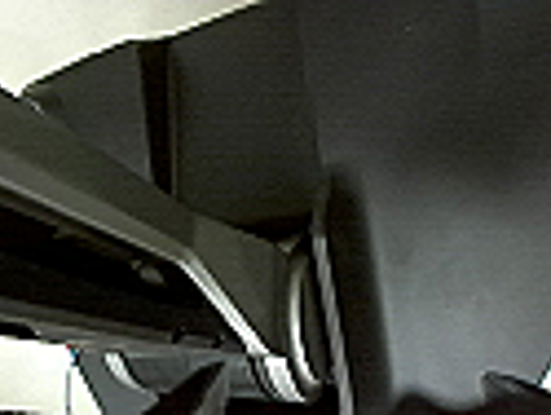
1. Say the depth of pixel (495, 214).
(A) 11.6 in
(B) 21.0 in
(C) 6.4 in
(A) 11.6 in
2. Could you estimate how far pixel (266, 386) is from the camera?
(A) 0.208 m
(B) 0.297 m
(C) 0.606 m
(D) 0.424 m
(B) 0.297 m
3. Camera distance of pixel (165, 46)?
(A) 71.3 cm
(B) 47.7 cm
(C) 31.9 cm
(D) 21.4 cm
(B) 47.7 cm
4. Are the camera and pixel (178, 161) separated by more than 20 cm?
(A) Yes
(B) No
(A) Yes
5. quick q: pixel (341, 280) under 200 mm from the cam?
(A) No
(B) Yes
(A) No
